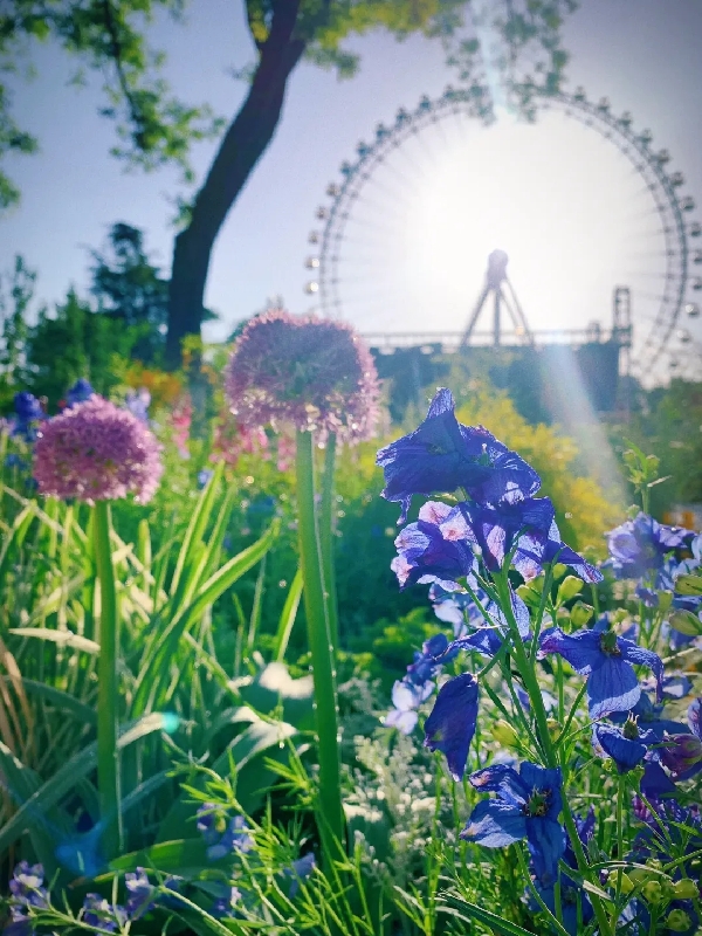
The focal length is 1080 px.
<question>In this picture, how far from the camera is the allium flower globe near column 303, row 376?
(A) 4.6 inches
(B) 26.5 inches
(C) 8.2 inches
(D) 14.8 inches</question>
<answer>(B)</answer>
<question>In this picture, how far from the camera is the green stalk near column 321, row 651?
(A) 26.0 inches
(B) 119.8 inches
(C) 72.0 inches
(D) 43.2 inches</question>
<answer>(A)</answer>
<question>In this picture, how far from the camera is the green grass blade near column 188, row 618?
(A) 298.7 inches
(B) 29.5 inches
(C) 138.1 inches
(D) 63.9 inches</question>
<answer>(B)</answer>
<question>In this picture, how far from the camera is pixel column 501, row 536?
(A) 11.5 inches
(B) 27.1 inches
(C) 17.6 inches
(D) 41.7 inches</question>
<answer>(C)</answer>
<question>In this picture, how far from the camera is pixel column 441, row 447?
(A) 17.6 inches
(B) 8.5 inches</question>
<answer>(A)</answer>
